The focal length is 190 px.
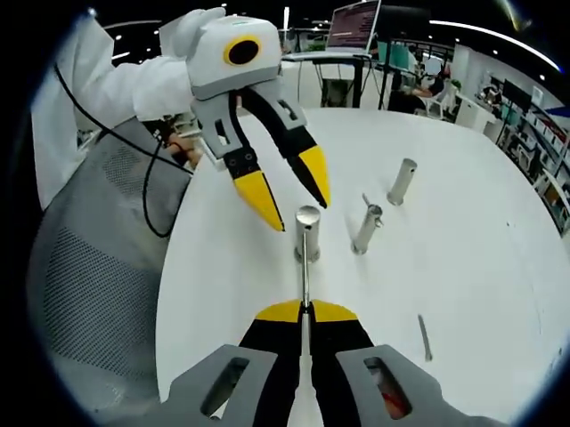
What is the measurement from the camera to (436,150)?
34.1 cm

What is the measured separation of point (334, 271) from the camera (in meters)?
0.182

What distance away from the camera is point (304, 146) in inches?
5.63

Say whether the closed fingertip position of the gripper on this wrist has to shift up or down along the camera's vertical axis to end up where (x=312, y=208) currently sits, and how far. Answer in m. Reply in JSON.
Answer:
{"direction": "up", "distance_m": 0.069}

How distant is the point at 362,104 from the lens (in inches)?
66.73

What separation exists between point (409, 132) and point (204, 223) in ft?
1.645

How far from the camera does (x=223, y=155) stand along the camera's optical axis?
0.125 meters

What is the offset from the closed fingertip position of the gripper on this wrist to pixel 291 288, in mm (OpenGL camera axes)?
(-9, -7, -48)

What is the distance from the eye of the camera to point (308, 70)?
4.806 feet

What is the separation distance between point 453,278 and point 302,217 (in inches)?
7.81

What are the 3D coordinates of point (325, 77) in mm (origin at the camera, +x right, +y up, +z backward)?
(295, 1448, -1544)

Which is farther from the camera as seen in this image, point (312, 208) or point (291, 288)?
point (291, 288)

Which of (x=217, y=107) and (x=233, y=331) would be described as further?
(x=233, y=331)

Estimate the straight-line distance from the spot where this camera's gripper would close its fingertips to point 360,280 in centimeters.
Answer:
7.7

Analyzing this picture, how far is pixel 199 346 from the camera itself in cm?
13.2

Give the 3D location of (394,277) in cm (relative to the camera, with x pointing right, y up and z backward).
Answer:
(10.2, -6.3, -17.2)

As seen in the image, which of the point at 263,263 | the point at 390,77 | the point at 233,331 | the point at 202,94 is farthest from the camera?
the point at 390,77

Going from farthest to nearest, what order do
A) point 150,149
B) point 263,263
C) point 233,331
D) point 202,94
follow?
point 150,149 > point 263,263 > point 233,331 > point 202,94

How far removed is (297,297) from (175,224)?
0.197 meters

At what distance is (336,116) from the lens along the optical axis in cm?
44.3

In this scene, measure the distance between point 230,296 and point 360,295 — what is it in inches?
5.04

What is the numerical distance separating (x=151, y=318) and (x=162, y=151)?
0.262 m

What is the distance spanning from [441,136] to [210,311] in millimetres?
663

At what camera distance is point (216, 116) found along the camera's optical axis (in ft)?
0.412

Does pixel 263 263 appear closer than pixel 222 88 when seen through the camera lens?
No

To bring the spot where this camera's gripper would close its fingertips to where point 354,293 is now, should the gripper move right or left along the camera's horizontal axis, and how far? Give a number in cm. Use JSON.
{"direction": "right", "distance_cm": 5.1}

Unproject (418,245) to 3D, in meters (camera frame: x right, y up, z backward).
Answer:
(0.147, -0.034, -0.194)
